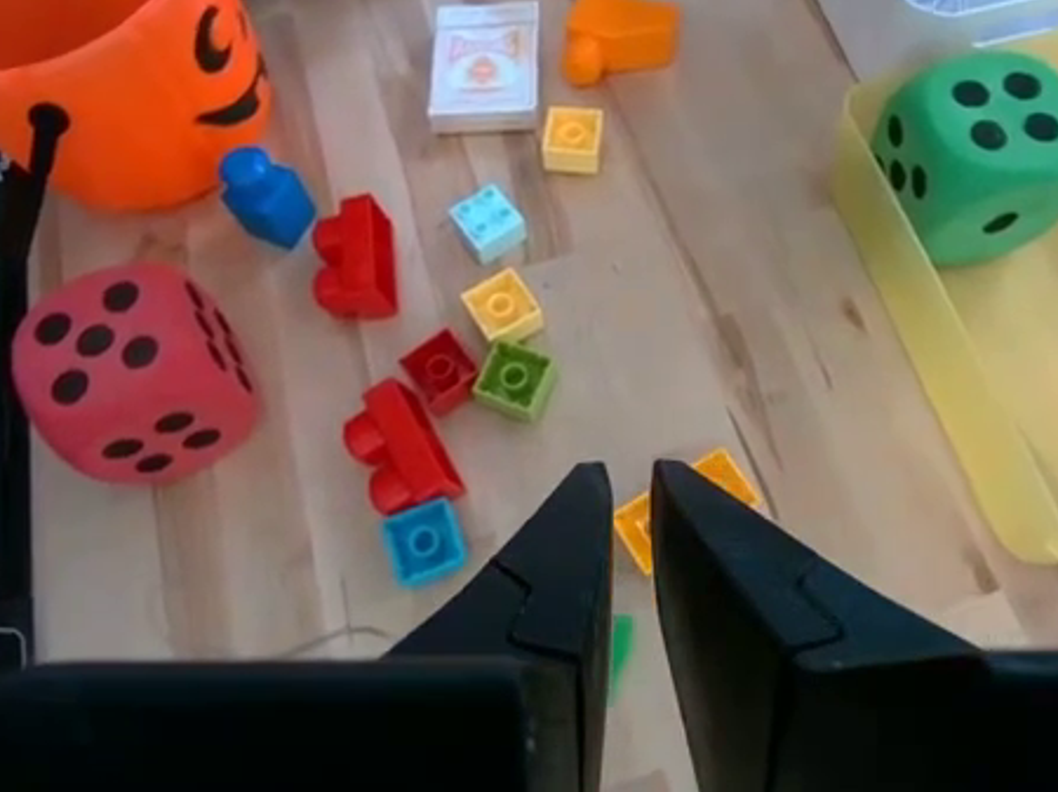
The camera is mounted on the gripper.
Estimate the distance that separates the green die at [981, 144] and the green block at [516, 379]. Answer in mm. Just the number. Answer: 247
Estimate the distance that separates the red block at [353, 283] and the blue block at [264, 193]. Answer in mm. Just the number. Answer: 71
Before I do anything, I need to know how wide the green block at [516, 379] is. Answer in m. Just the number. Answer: 0.037
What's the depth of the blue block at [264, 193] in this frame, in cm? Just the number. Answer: 41.0
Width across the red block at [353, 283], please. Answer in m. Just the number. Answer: 0.040
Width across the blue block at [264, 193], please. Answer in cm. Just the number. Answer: 4.0
